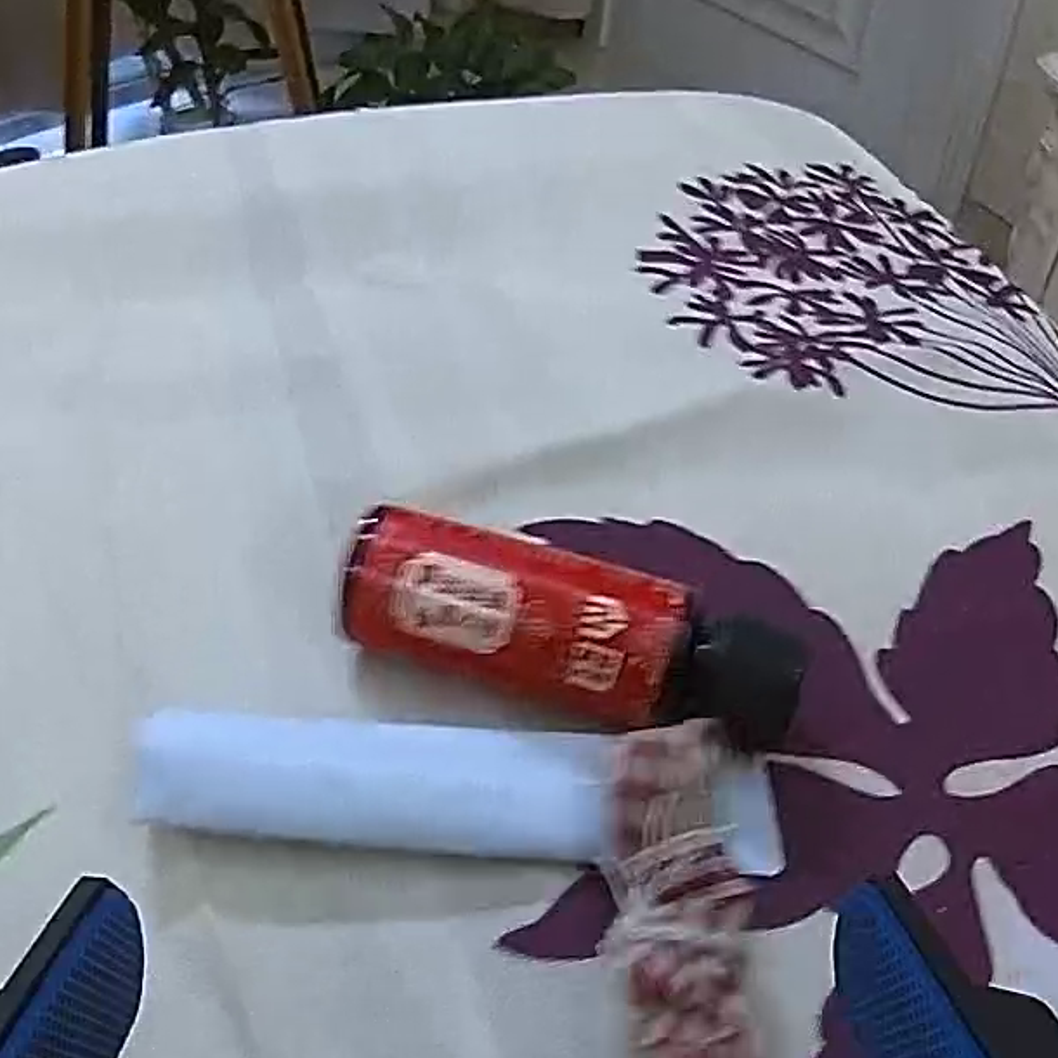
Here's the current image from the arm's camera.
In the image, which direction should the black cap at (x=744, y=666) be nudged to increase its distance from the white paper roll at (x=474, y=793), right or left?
right
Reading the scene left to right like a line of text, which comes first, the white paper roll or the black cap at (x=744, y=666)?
the white paper roll
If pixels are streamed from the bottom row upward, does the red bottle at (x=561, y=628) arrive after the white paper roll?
yes
